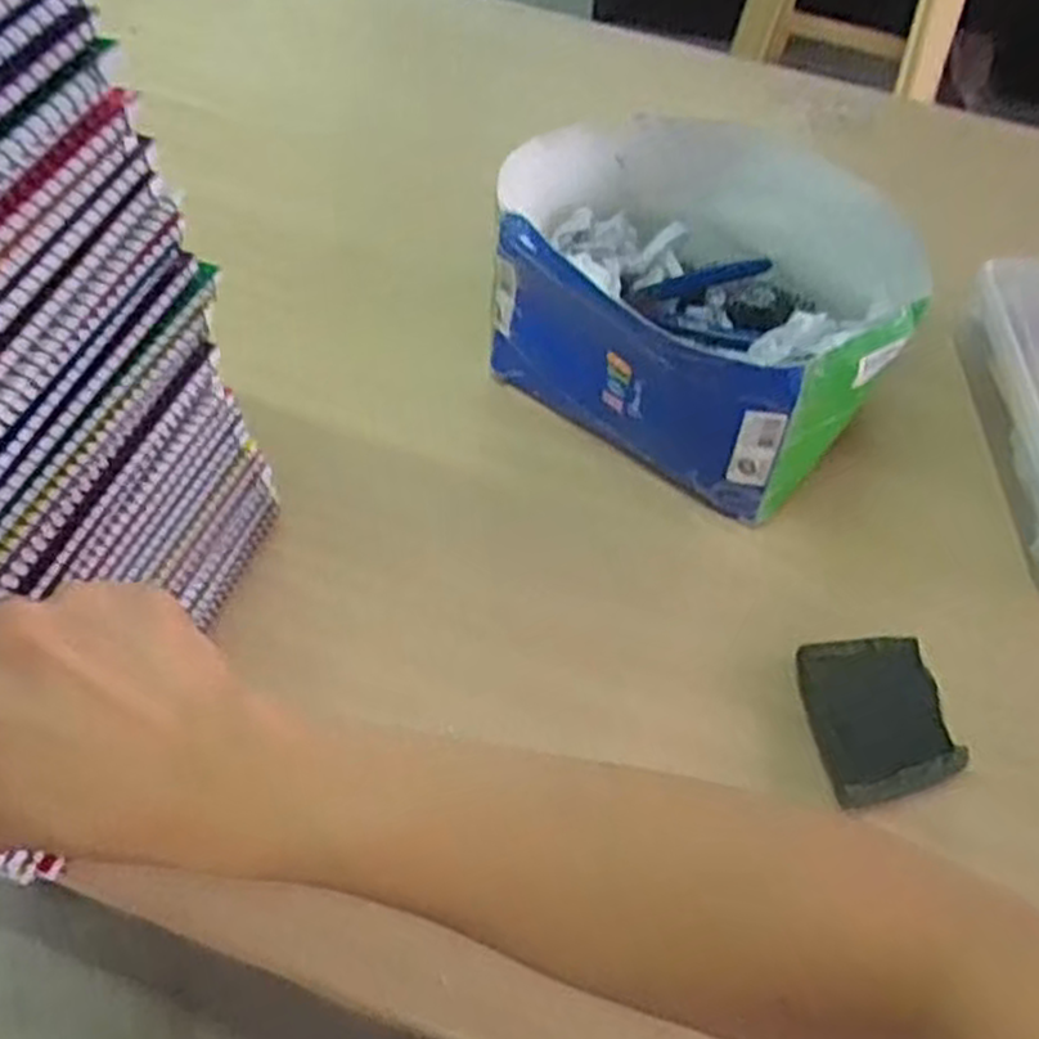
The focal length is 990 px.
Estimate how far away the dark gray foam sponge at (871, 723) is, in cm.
53.3
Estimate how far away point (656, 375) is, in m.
0.560
